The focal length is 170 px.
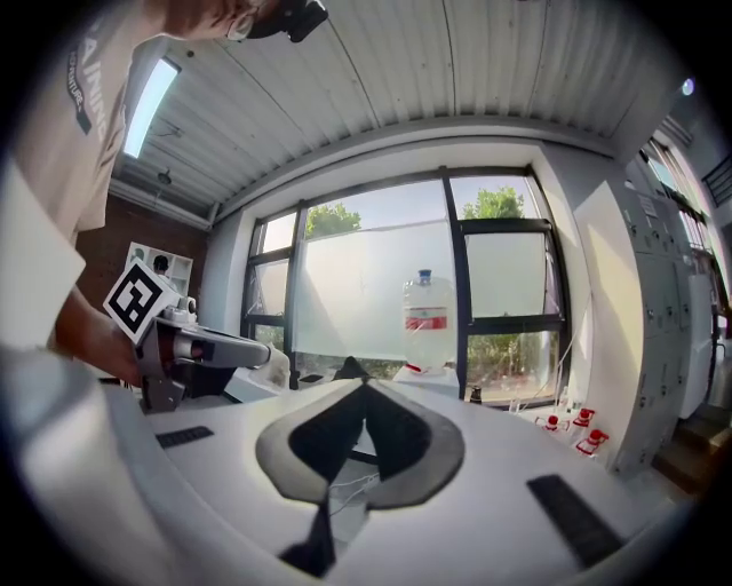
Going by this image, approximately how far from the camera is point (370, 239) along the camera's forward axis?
164.9 cm

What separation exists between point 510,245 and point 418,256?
2.691ft

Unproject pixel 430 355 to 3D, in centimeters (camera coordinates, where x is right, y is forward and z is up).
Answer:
(27.7, 71.6, -27.1)

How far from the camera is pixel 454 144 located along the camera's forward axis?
1.150 metres

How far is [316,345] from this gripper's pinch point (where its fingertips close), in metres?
1.724

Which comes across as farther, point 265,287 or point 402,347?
point 265,287

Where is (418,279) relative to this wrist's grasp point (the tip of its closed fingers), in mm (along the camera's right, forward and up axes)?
(248, 704, 121)

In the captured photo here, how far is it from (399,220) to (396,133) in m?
0.828

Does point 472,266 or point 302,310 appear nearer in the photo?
point 472,266

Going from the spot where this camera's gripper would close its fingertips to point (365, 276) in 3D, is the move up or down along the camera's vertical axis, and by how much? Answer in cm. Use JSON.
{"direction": "up", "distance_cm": 21.8}

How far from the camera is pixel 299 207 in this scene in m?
1.969

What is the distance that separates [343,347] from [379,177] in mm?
1790

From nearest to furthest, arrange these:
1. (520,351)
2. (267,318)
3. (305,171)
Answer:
(520,351)
(305,171)
(267,318)

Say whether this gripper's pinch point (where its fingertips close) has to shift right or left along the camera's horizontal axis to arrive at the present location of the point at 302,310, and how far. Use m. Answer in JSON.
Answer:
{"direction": "left", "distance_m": 0.701}

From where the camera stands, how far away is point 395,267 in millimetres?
1526

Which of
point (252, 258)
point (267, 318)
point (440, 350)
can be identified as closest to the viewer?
point (440, 350)

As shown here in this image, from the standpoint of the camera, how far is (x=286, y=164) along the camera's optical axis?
1.672 meters

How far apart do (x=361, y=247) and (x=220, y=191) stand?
2.438 meters

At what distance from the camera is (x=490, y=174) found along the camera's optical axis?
4.303ft

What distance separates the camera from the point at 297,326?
1.792 meters

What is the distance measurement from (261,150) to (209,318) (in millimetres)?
2277

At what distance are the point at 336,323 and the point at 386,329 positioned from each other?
486mm

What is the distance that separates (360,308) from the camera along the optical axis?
1578 millimetres

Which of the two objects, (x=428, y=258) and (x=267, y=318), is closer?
(x=428, y=258)

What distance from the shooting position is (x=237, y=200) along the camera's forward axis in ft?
6.478

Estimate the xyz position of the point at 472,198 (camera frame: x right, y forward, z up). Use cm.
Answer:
(100.1, 137.8, 91.0)

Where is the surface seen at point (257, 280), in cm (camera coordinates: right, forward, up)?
(-150.5, 213.5, 17.9)
